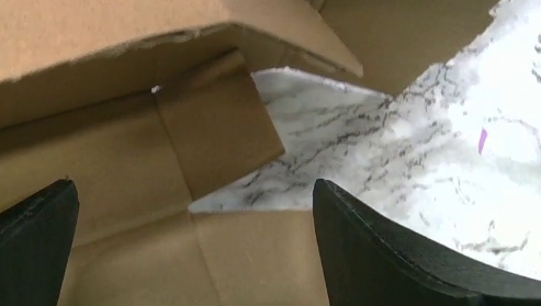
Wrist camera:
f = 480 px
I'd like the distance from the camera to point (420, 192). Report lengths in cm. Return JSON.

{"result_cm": 19.2}

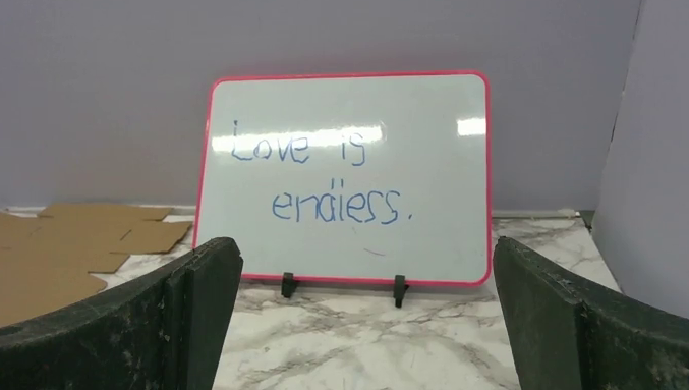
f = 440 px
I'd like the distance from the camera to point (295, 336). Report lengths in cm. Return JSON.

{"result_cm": 55.7}

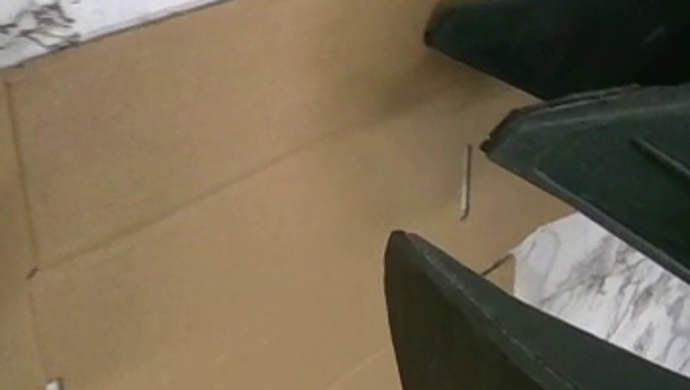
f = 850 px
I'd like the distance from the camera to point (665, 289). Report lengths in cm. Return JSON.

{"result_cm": 55.1}

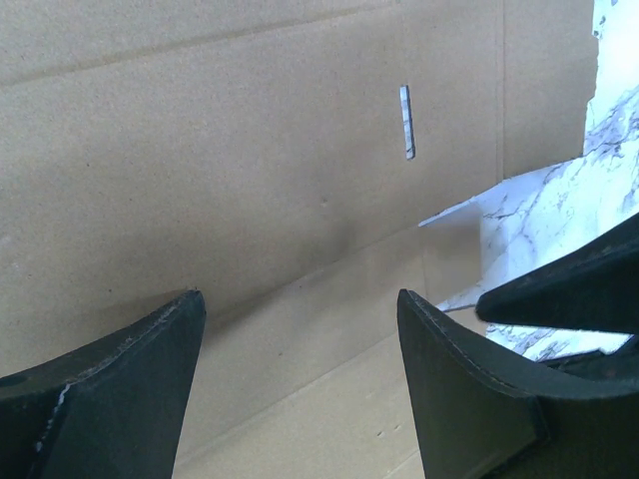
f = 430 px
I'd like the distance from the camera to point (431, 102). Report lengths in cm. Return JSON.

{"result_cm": 17.9}

